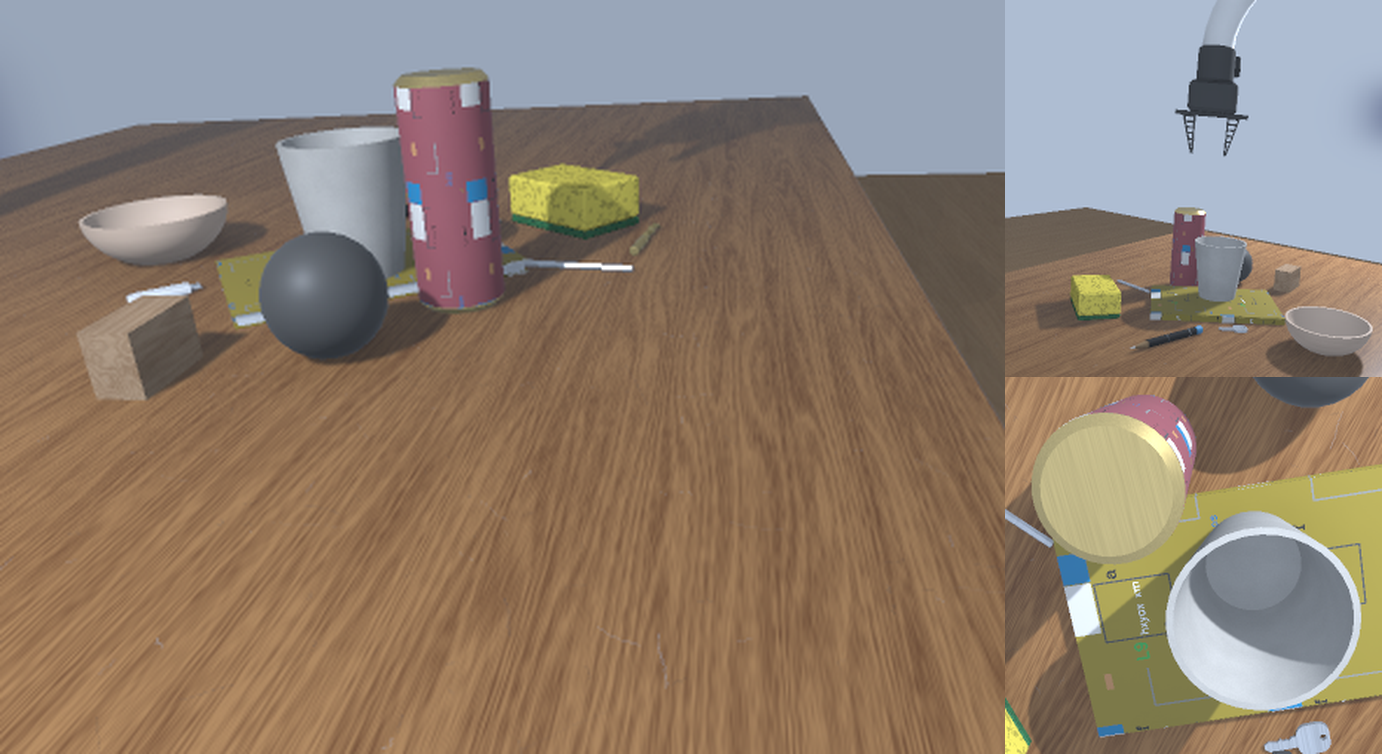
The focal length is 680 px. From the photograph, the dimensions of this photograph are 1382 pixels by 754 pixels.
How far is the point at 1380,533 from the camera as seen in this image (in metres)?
0.362

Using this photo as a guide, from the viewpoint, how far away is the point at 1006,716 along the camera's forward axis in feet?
1.304

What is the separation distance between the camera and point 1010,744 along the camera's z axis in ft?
1.276

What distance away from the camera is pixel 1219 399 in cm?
35.4

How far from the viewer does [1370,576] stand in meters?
0.369

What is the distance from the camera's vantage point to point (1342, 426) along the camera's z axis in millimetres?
355

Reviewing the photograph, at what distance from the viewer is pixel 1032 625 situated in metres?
0.394
